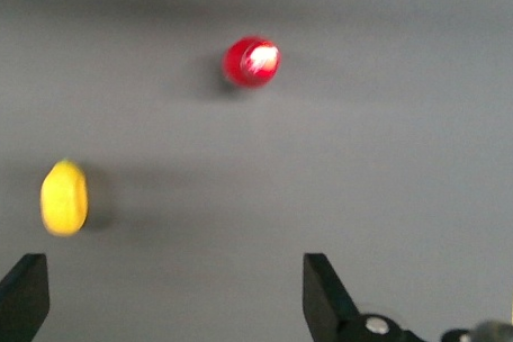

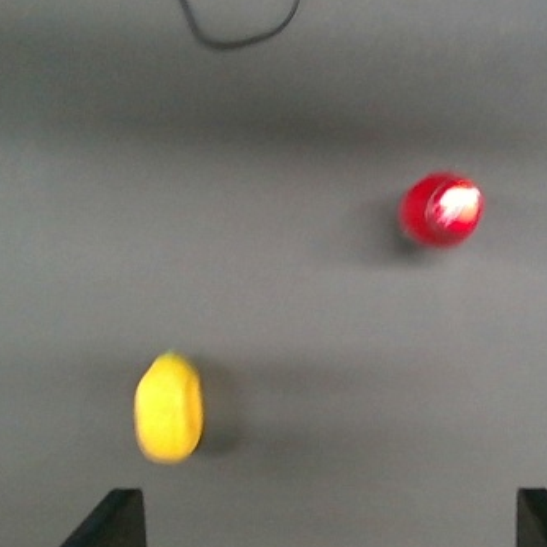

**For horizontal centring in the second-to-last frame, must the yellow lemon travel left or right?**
right

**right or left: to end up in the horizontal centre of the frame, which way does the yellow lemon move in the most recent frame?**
right

